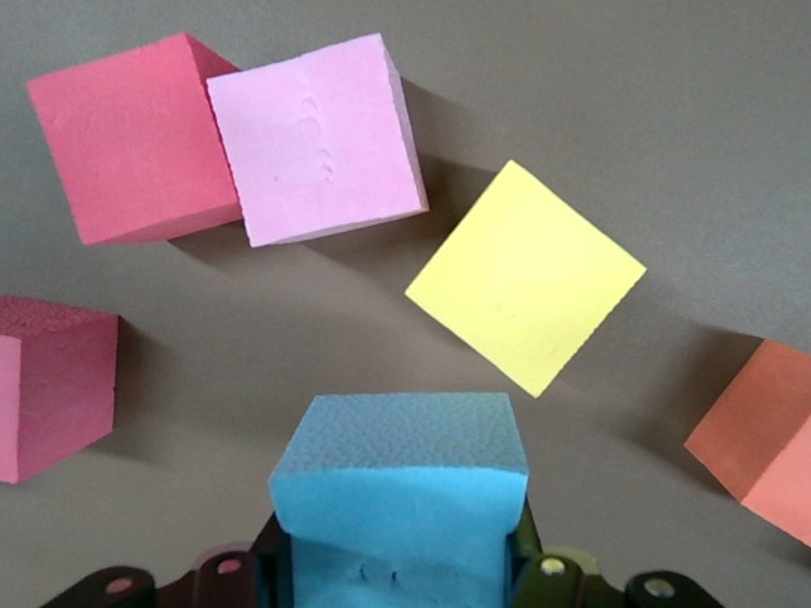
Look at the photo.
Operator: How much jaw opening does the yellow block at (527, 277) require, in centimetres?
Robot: 6.1
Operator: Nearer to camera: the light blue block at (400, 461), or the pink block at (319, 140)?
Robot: light blue block
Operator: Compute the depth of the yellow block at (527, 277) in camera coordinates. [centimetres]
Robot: 20.4
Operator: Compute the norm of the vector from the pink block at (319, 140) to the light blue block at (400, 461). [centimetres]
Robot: 12.3
